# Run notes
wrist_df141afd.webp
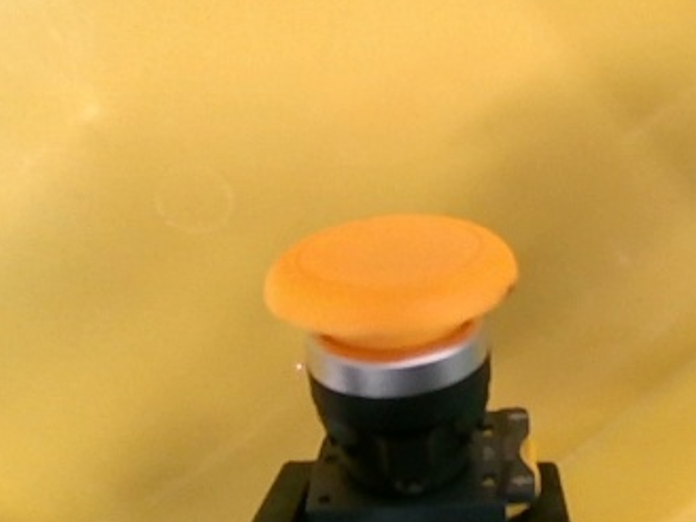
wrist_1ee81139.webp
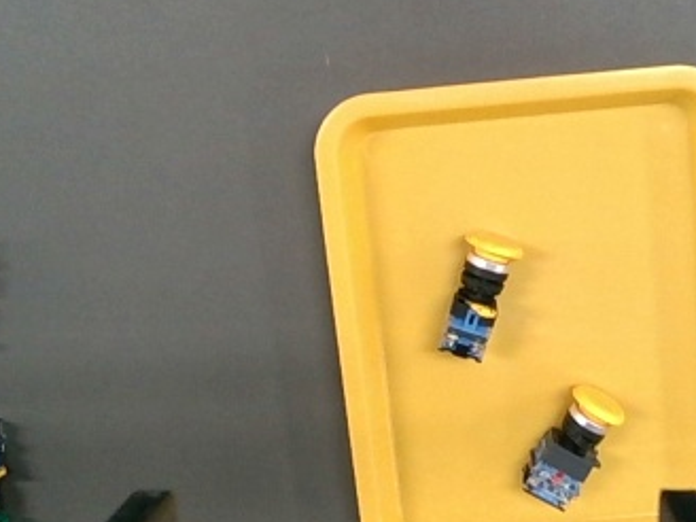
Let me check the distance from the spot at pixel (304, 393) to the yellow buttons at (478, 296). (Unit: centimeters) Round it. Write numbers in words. Fifteen centimetres.
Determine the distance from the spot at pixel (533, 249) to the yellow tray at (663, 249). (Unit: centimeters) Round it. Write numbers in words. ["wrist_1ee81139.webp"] Nine centimetres.
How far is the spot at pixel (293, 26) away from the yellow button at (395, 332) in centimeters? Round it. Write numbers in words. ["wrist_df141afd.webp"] Seven centimetres.
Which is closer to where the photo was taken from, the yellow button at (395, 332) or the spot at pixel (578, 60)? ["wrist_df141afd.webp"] The yellow button at (395, 332).
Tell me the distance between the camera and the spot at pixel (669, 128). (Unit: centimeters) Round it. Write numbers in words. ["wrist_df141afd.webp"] Seventeen centimetres.
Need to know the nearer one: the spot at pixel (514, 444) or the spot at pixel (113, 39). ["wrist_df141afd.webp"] The spot at pixel (514, 444).
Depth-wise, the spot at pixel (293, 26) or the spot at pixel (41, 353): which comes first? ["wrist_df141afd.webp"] The spot at pixel (293, 26).
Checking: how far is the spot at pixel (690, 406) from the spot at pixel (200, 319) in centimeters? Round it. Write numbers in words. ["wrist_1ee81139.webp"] Thirty-four centimetres.
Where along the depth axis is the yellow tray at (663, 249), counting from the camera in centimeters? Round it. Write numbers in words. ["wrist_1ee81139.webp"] Fifty-three centimetres.
